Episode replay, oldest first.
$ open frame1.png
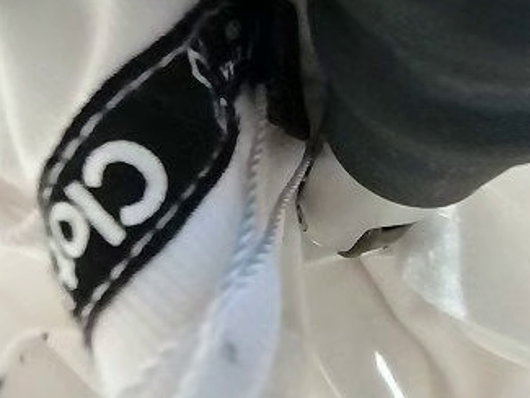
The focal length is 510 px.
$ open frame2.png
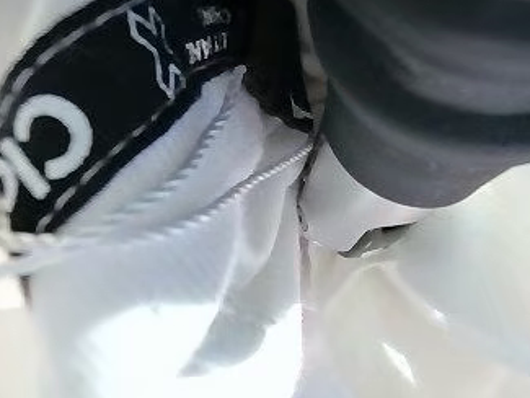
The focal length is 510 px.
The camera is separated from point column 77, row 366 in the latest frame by 3.0 inches.
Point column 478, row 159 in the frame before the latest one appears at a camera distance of 2.6 inches.
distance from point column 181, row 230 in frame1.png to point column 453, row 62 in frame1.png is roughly 1.4 inches
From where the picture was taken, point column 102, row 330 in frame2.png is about 3.0 inches away.
